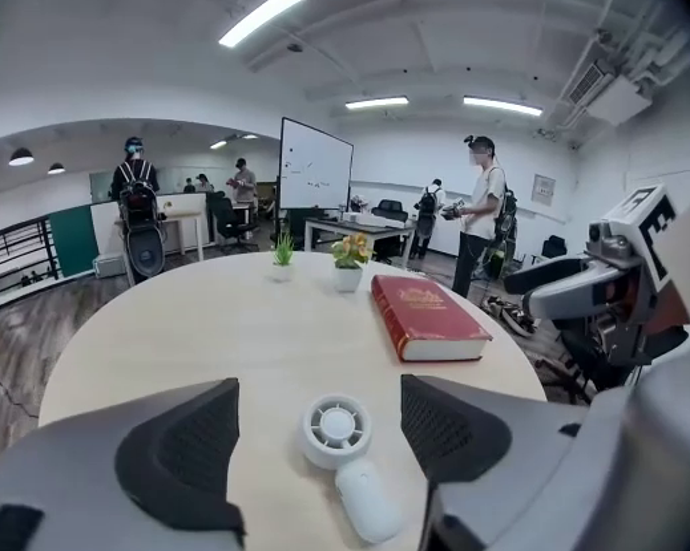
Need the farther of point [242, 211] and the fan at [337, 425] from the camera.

Point [242, 211]

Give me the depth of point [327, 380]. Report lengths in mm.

About 265 millimeters

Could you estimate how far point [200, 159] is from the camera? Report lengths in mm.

About 3867 millimeters

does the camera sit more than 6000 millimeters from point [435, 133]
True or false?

False

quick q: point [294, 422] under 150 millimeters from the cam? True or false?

False

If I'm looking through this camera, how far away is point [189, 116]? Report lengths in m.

About 2.084 meters

